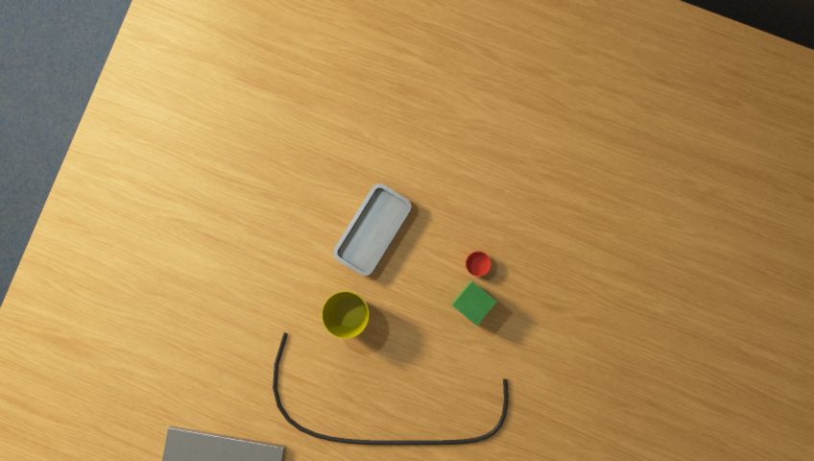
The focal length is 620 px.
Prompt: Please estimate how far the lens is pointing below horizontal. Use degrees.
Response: 86

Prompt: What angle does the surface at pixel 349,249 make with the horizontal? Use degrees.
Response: 0

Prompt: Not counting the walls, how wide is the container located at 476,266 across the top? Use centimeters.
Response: 3

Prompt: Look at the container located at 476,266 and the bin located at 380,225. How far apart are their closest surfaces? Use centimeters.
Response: 10

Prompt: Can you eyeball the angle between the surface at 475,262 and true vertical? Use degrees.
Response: 90

